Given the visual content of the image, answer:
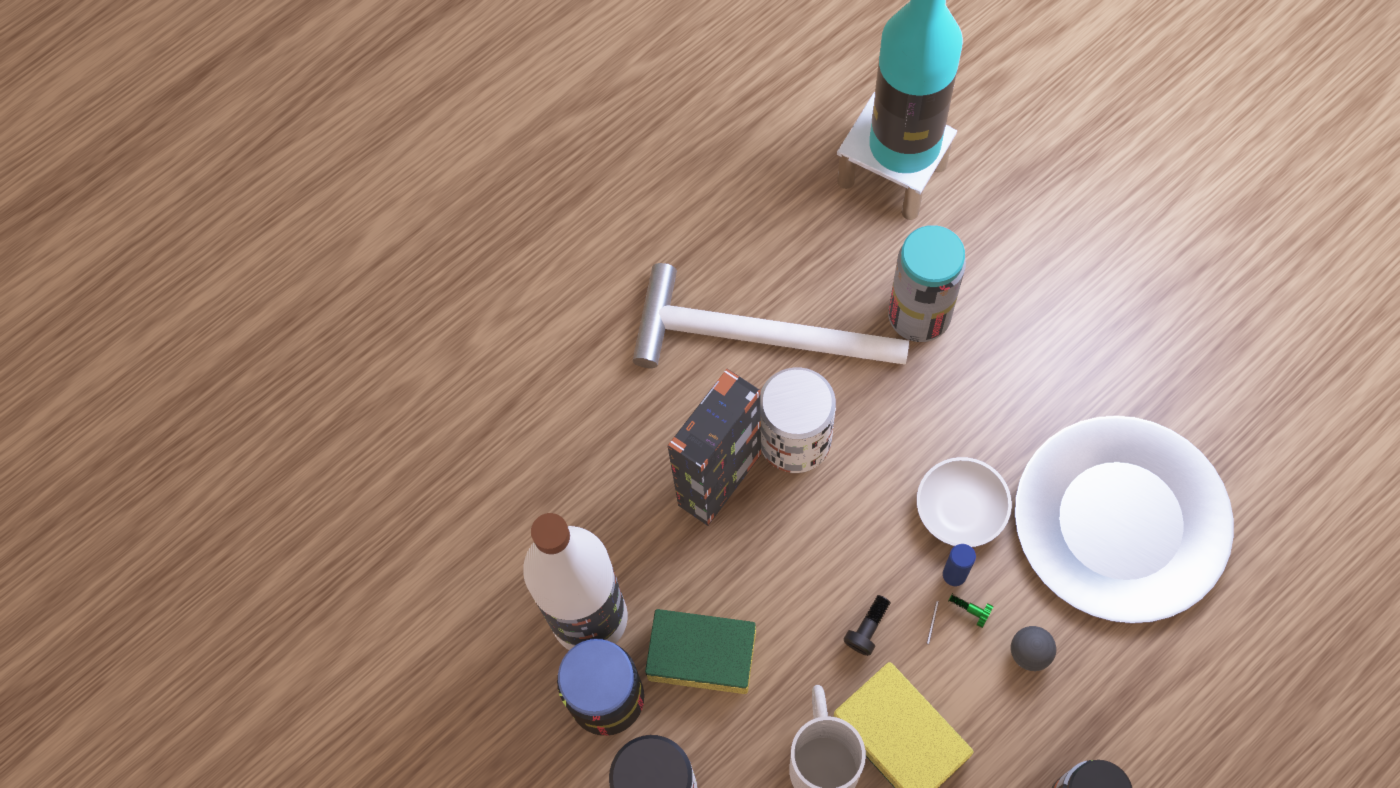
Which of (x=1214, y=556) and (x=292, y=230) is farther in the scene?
(x=292, y=230)

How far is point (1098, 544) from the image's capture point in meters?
1.53

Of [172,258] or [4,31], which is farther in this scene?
[4,31]

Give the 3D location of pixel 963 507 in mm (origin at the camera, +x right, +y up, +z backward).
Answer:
(264, -114, -1549)

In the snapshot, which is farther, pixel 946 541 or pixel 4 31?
pixel 4 31

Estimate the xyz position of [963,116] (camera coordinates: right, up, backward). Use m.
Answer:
(0.292, 0.308, -1.717)

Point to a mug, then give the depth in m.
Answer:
(826, 750), 1.467 m

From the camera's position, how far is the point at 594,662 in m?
1.40

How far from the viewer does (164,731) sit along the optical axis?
4.932 ft

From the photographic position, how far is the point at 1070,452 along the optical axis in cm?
155.8

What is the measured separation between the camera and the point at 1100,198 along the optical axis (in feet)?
5.49

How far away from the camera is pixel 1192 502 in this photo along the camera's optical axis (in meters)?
1.54

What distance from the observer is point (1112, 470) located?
1.56 metres

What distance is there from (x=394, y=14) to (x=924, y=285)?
0.73m

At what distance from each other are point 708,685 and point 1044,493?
1.266ft

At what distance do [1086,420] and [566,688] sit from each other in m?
0.59

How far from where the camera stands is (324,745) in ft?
4.89

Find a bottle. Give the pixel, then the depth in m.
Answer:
(573, 583), 1.317 m

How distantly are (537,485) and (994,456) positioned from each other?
0.47m
